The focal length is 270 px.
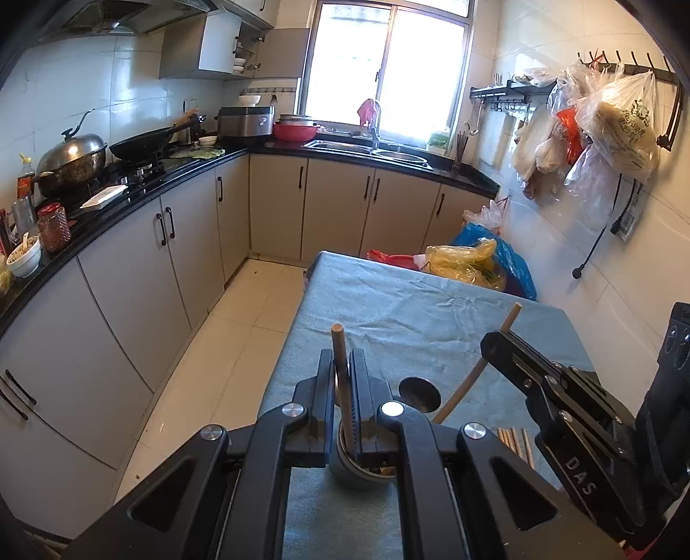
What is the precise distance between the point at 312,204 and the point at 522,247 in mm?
1149

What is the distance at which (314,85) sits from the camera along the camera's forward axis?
156.5cm

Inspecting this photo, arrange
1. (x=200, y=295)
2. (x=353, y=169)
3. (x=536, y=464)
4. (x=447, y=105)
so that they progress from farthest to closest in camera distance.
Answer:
(x=447, y=105) → (x=353, y=169) → (x=200, y=295) → (x=536, y=464)

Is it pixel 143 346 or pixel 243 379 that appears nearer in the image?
pixel 143 346

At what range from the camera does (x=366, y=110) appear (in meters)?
1.368

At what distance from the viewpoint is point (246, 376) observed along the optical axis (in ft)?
3.538

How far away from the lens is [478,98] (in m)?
1.265

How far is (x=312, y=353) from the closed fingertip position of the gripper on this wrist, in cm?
25.2

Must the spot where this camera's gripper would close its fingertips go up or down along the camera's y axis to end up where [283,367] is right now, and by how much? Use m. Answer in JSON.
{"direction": "down", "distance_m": 0.073}

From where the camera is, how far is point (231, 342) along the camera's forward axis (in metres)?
1.210

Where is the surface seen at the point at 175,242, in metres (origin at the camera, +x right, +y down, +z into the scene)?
(-0.663, -0.184, 0.888)

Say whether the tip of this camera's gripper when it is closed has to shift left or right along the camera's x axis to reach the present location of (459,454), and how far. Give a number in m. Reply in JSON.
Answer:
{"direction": "right", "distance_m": 0.034}

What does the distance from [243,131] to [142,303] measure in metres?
1.014

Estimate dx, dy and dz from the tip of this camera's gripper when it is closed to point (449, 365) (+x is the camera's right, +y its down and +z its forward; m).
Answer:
(0.172, 0.090, 0.261)

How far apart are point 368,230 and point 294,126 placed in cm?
82.5

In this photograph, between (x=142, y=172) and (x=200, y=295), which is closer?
(x=142, y=172)

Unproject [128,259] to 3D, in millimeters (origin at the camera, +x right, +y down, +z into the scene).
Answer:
(-682, -93, 637)

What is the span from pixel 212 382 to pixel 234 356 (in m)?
0.173

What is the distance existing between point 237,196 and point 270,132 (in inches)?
16.92

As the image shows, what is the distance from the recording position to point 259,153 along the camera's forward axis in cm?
131.8

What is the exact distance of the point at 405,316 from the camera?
468 millimetres

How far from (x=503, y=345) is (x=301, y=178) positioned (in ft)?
4.796

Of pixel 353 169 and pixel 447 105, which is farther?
pixel 447 105

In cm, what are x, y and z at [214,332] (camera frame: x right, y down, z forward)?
(-66.1, 22.5, 123.7)

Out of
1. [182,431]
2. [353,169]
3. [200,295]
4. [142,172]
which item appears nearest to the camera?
[142,172]

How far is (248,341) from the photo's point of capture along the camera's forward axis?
4.048ft

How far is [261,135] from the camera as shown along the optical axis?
126.0 cm
